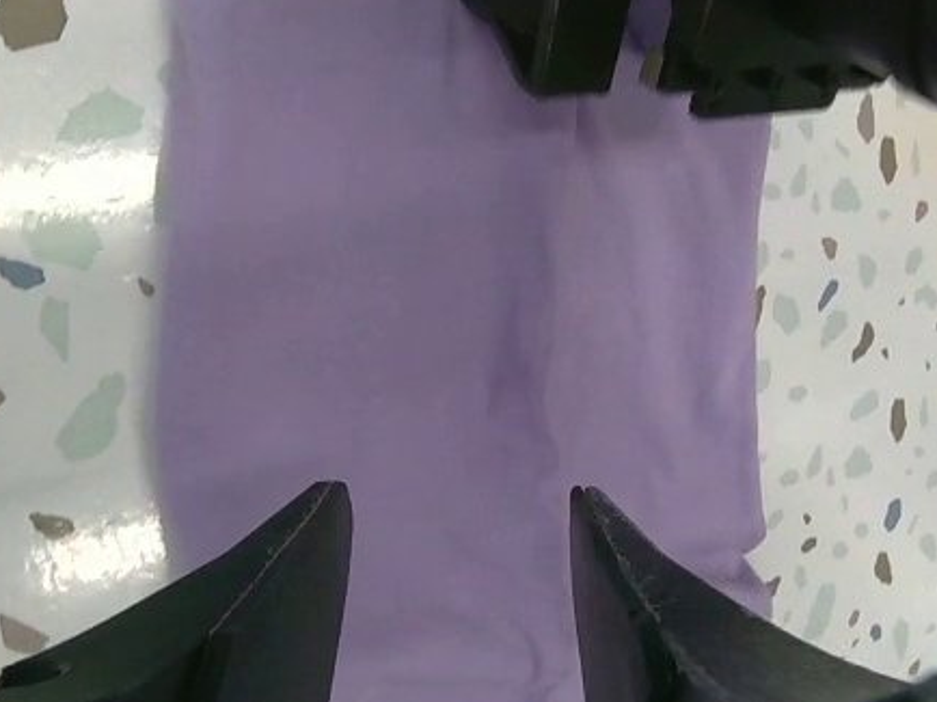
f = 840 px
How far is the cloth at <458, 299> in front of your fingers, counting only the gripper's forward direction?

Still 10.9 cm.

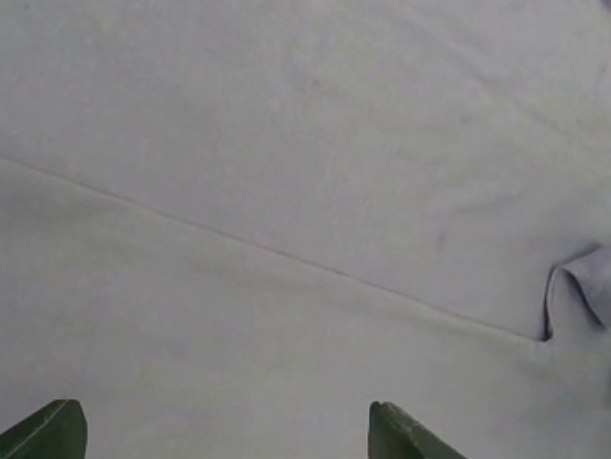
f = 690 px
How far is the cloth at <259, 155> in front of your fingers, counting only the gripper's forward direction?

Still 15.5 cm.

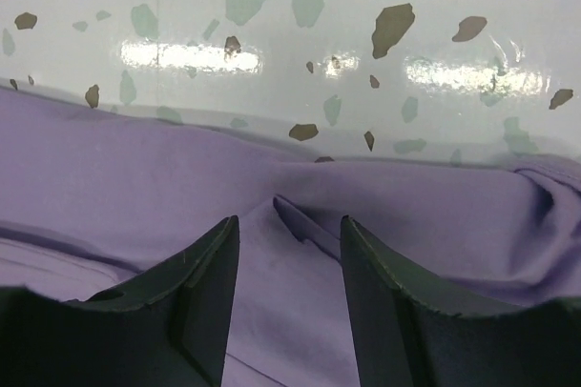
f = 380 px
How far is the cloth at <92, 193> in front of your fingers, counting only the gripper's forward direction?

Still 4.9 cm.

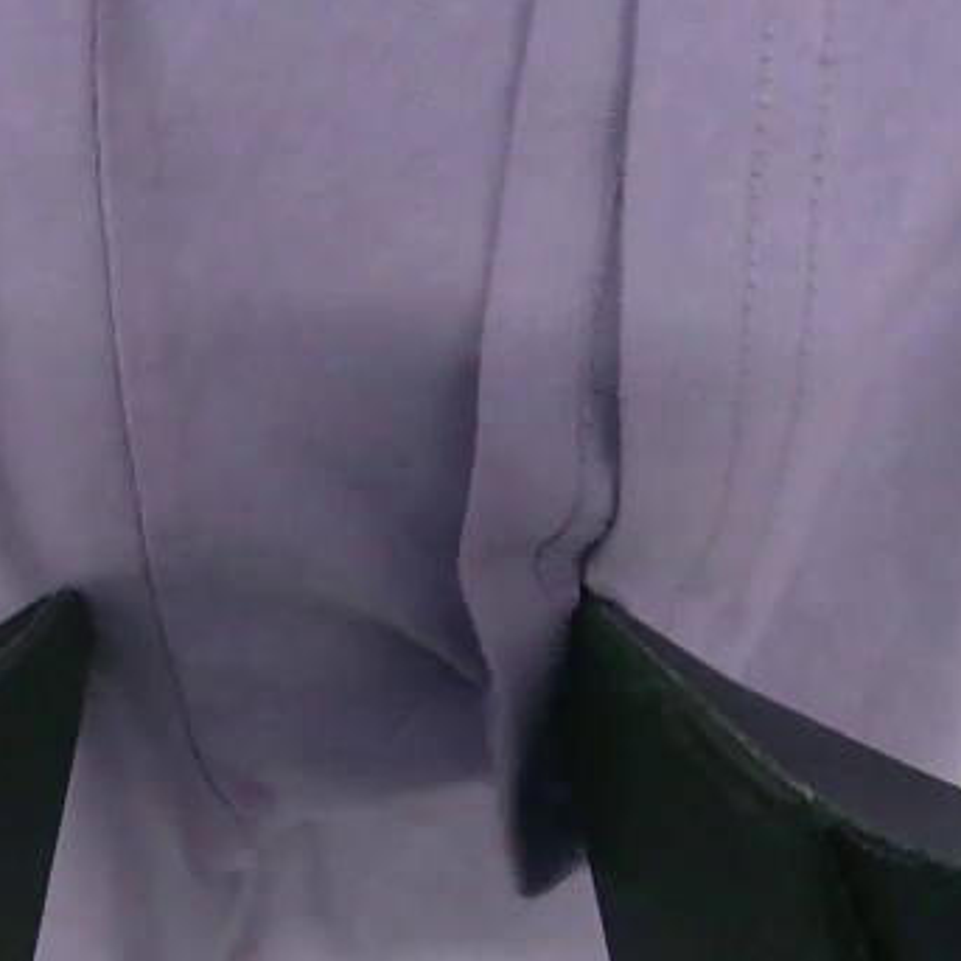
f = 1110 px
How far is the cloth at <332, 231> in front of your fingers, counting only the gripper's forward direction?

Still 2.2 cm.

